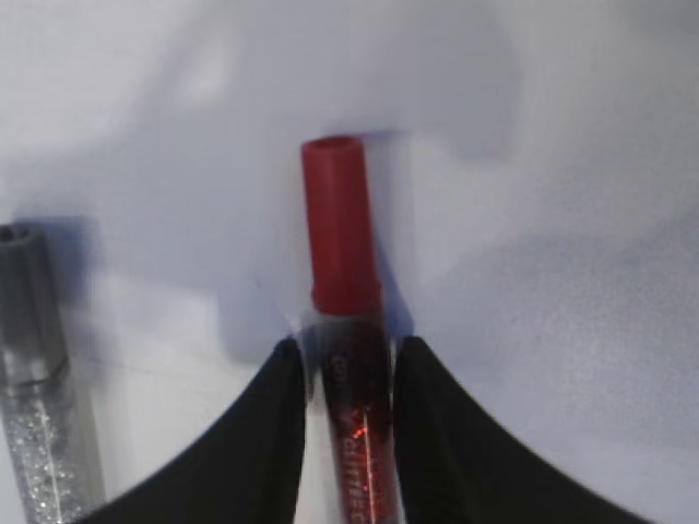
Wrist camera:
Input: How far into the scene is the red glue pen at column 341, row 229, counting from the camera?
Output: Roughly 0.098 metres from the viewpoint.
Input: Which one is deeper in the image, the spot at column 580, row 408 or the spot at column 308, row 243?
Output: The spot at column 580, row 408, by depth.
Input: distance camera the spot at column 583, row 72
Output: Maybe 0.097 metres.
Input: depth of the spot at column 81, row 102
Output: 0.097 metres from the camera.
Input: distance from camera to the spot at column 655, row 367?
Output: 0.123 metres.
